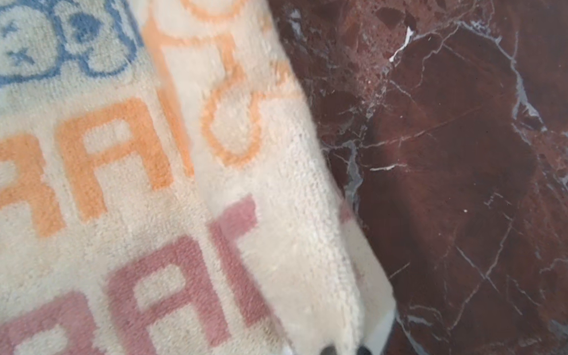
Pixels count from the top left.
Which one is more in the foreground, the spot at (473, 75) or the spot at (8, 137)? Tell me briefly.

Closer: the spot at (8, 137)

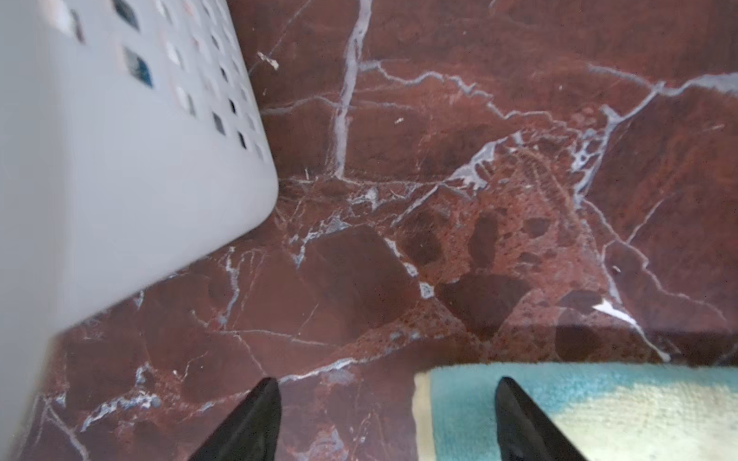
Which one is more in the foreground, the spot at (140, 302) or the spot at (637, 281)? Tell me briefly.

Closer: the spot at (637, 281)

